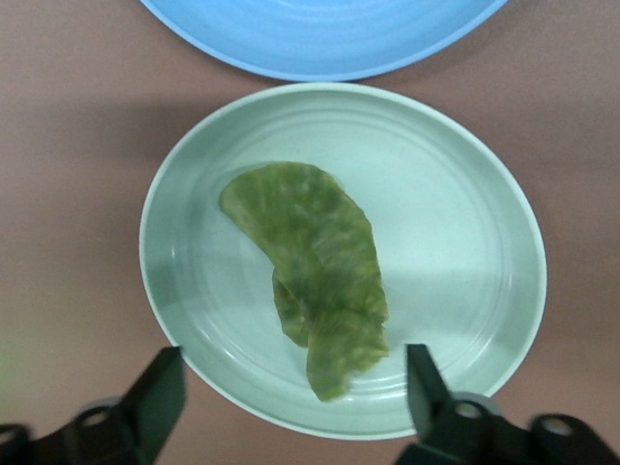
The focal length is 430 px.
1. you're the gripper. is the lettuce @ (311, 270) less than 1 inch from your fingertips?
No.
2. left/right distance from the fingertips to the pale green plate @ (457, 229)
Right: 2.9 inches.
3. How far is the pale green plate @ (457, 229) in front of your fingers, counting only the direction they point?
1.9 inches.
4. To have my jaws aim straight at the pale green plate @ (457, 229), which way in my camera view: up or down?
Up.
